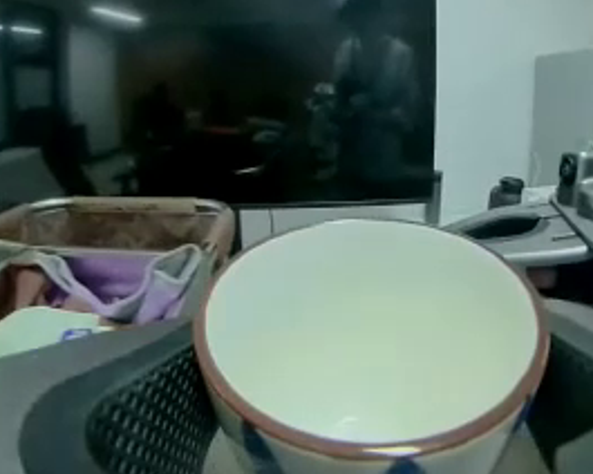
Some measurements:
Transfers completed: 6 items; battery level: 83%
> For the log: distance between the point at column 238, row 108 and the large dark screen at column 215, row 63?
Approximately 11.4 cm.
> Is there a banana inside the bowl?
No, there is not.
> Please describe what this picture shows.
A light-coloured bowl with a brown rim stands in the foreground, with a basket holding purple fabric to the left and a large dark screen behind.
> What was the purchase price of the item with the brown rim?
The price cannot be determined from the photo.
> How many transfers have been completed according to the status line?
Six items have been transferred.
